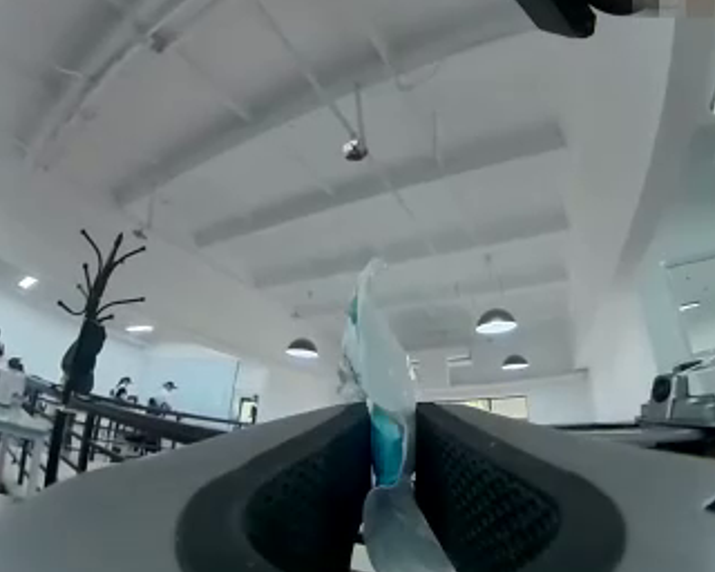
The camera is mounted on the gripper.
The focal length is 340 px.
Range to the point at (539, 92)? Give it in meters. 2.750m
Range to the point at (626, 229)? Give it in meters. 2.113m
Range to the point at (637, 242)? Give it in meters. 2.181m
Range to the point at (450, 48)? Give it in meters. 2.405m
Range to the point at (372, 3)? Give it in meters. 2.109m
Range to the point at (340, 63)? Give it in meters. 2.619m
